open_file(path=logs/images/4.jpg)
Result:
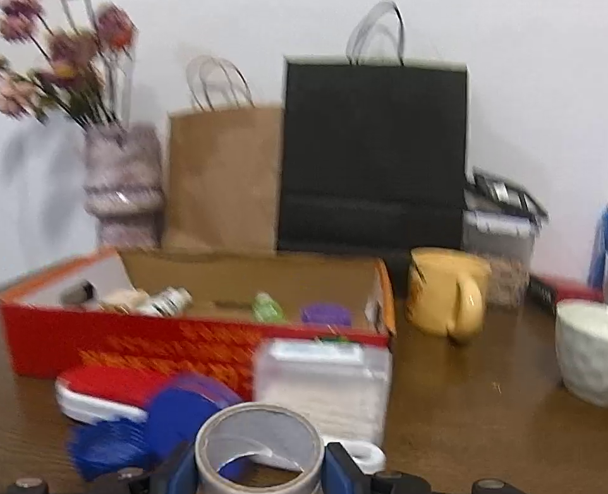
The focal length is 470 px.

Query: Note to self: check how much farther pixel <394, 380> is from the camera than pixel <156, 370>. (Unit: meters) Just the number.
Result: 0.057
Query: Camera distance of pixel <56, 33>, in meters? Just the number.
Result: 0.571
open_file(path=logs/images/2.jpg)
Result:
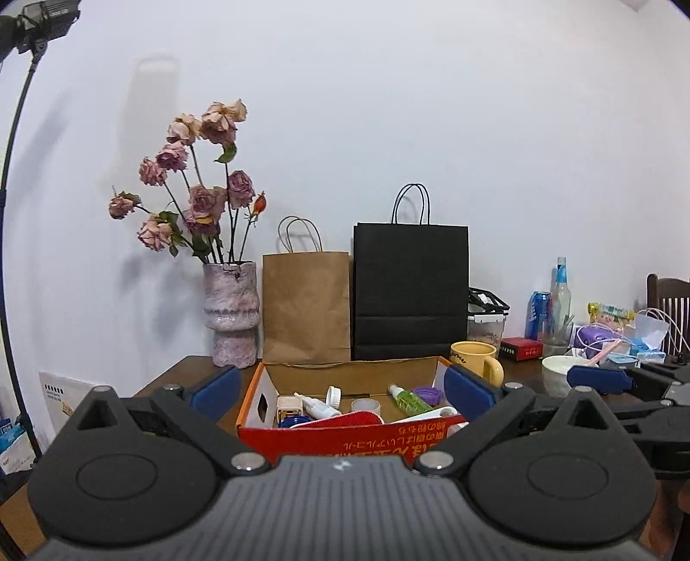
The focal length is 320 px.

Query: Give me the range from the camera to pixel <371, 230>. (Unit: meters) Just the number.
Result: 0.670
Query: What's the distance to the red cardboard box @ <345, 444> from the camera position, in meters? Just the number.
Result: 0.327
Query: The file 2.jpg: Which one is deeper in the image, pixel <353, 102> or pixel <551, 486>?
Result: pixel <353, 102>
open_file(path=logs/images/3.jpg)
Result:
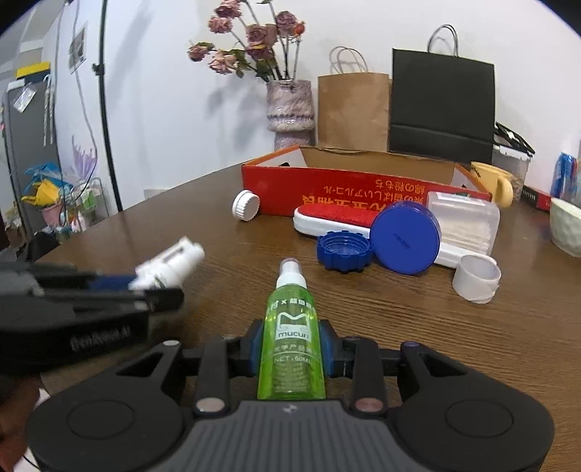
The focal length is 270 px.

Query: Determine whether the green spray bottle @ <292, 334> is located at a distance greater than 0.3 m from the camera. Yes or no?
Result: no
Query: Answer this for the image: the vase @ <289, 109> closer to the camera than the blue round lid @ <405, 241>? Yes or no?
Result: no
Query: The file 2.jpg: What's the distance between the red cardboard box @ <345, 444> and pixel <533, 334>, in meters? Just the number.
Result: 0.682
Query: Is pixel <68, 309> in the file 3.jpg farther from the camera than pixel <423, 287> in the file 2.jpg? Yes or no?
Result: no
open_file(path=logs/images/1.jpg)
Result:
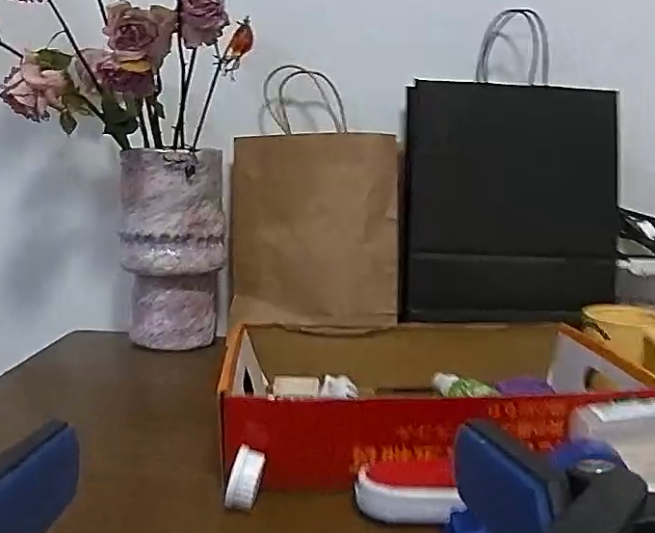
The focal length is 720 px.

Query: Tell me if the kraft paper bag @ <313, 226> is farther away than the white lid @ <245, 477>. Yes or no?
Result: yes
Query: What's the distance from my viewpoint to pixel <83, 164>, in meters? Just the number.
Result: 0.927
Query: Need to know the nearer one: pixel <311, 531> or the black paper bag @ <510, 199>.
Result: pixel <311, 531>
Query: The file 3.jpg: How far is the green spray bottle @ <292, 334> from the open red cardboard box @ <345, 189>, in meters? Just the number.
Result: 0.233
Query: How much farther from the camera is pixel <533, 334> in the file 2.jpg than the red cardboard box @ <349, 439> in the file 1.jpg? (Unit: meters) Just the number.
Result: 0.299
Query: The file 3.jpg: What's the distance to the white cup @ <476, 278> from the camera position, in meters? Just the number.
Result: 0.186
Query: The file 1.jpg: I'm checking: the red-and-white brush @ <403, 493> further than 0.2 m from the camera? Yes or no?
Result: yes
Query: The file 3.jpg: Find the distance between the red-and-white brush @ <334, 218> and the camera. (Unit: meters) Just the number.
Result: 0.283
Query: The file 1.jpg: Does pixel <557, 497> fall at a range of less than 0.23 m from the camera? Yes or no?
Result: yes
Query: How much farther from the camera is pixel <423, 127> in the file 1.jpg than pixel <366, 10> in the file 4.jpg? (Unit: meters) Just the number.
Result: 0.120
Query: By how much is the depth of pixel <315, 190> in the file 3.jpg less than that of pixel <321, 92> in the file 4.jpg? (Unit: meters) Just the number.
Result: 0.295
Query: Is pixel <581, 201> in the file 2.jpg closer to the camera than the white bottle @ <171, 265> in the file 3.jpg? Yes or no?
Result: no
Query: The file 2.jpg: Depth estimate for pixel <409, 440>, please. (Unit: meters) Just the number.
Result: 0.337
